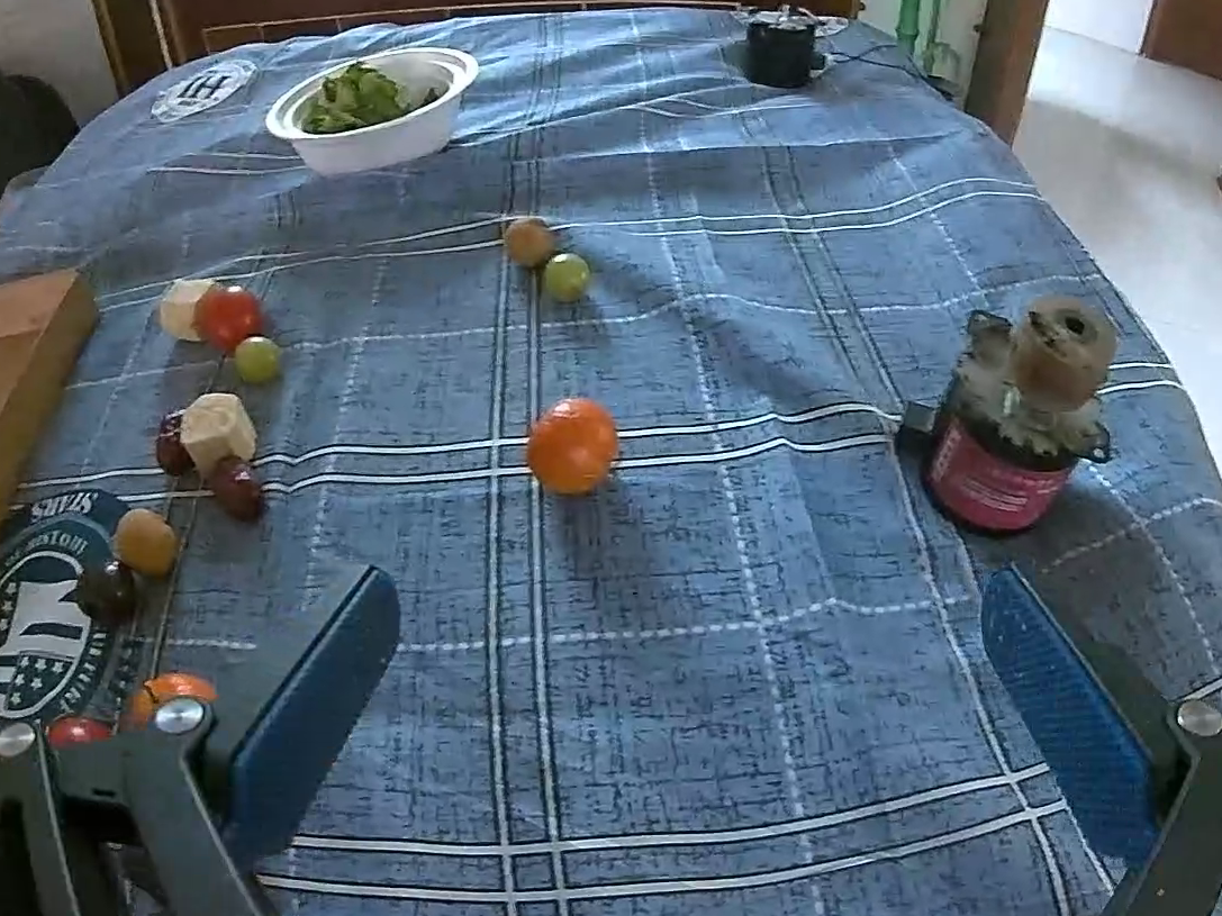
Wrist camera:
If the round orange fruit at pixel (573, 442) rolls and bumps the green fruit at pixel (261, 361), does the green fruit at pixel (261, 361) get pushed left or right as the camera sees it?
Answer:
Left.
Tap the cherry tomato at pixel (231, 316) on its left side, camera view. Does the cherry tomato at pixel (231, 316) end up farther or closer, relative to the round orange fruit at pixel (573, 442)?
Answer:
Closer.
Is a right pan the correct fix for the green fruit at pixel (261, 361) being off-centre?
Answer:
No.
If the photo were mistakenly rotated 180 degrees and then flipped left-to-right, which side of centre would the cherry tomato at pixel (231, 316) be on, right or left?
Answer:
Left.
